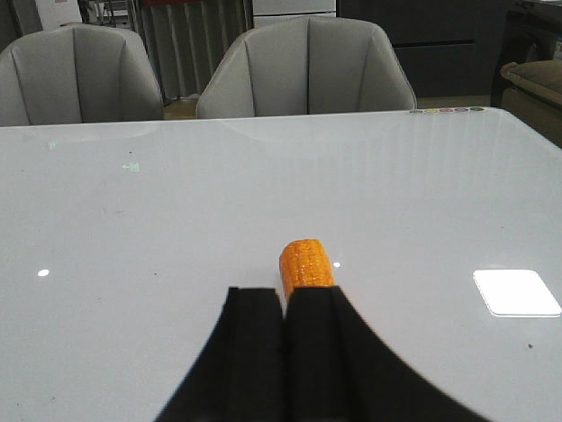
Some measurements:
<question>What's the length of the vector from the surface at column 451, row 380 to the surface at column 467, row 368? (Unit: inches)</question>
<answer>~0.7 inches</answer>
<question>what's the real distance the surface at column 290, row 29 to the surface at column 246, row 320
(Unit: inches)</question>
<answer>~40.4 inches</answer>
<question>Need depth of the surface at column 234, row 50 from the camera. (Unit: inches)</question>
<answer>~40.1 inches</answer>
